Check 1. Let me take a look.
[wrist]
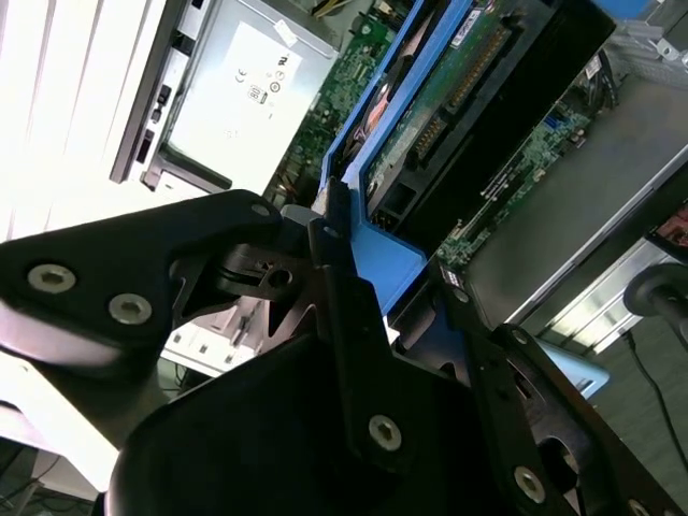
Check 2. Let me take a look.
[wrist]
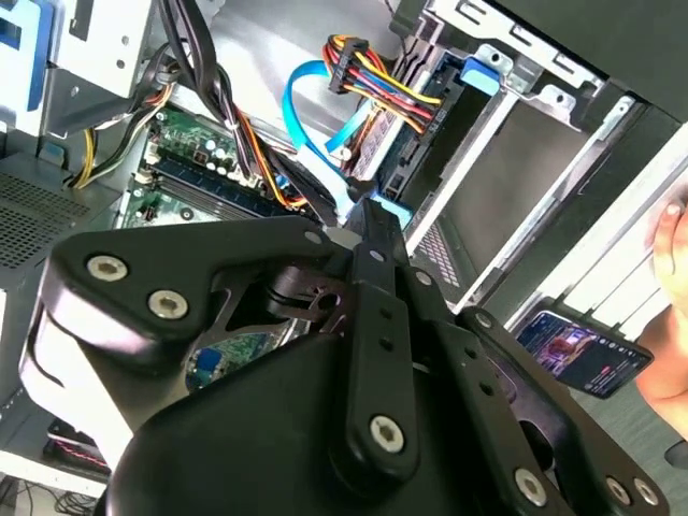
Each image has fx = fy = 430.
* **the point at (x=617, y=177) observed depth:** 190 mm
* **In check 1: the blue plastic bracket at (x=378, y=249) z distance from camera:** 134 mm
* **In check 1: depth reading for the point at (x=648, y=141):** 329 mm
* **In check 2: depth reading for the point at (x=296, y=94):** 338 mm
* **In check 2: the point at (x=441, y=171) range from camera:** 212 mm
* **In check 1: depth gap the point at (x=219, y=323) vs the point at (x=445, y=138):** 445 mm
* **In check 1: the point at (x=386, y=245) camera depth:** 134 mm
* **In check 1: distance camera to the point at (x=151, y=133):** 289 mm
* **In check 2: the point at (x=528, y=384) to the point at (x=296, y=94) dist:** 296 mm
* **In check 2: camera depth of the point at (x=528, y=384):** 103 mm
